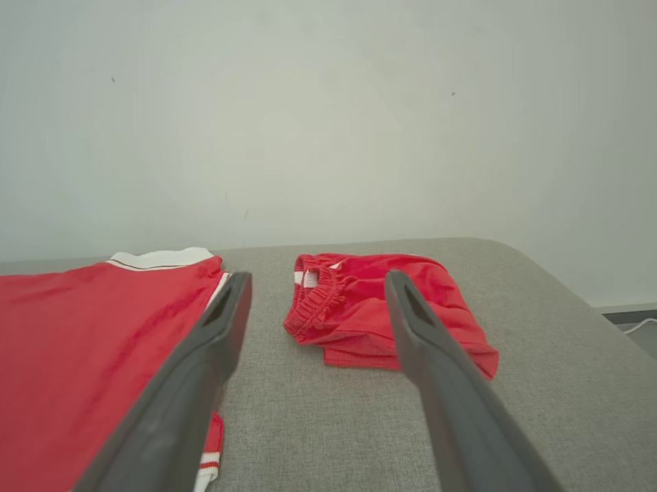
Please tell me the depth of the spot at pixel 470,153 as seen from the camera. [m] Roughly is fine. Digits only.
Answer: 0.62
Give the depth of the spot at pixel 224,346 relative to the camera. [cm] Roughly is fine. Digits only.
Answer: 8
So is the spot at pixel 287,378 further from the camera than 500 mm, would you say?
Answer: nope
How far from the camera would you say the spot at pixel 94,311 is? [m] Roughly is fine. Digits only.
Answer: 0.33
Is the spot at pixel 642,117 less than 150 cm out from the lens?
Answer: yep
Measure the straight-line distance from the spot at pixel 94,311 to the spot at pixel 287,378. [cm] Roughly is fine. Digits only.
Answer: 22
